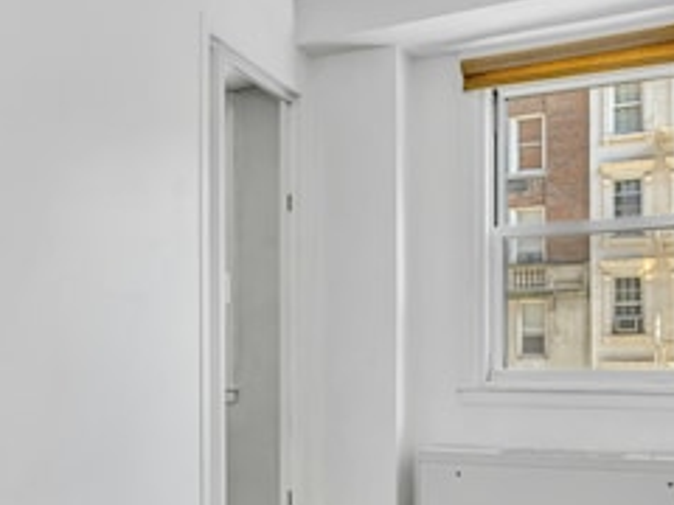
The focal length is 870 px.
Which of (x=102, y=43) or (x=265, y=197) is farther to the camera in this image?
(x=265, y=197)

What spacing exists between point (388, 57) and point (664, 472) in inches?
83.1

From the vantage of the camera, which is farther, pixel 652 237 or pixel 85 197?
pixel 652 237

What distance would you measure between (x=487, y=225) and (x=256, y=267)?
1.20 metres

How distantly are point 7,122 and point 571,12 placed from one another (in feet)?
7.63

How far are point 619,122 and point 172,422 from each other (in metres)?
2.31

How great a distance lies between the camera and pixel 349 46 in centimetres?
397

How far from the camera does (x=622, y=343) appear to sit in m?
3.70

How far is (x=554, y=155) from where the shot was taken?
3954mm

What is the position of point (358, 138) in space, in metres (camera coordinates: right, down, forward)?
(0.09, -0.49, 3.97)

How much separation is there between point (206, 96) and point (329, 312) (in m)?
1.16

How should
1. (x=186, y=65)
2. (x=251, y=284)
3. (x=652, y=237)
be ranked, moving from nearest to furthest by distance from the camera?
(x=186, y=65) → (x=652, y=237) → (x=251, y=284)

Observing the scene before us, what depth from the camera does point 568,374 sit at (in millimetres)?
3749

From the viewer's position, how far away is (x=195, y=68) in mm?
3167

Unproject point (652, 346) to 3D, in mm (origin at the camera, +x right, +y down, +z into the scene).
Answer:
(1330, 405, 3641)

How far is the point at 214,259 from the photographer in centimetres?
320

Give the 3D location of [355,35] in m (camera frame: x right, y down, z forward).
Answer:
(0.08, -0.91, 3.85)

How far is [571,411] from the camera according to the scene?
3.68m

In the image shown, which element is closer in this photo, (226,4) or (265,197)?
(226,4)

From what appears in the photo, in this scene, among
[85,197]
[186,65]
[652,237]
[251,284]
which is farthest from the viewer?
[251,284]

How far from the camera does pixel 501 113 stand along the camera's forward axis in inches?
161

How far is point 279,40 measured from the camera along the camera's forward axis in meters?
3.81

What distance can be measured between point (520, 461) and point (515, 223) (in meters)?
1.10
